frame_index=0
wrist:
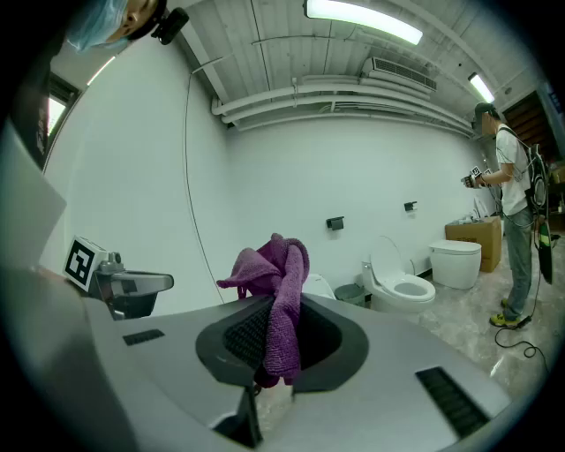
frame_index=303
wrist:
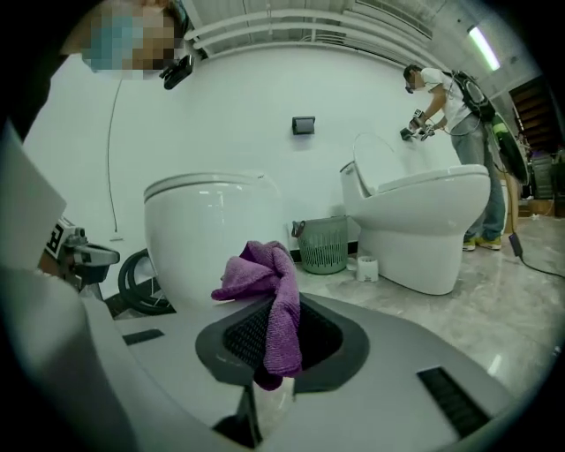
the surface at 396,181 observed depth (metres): 0.39
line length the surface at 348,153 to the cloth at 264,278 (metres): 1.20
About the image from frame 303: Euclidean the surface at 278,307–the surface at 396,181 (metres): 0.56
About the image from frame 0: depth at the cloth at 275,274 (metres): 0.10
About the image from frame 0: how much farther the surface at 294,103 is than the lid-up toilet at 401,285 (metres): 0.37
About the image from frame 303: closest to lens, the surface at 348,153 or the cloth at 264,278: cloth at 264,278
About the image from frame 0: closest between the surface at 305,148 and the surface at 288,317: surface at 288,317
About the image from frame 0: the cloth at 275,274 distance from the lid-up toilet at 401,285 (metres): 1.38
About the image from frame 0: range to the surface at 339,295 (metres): 1.33
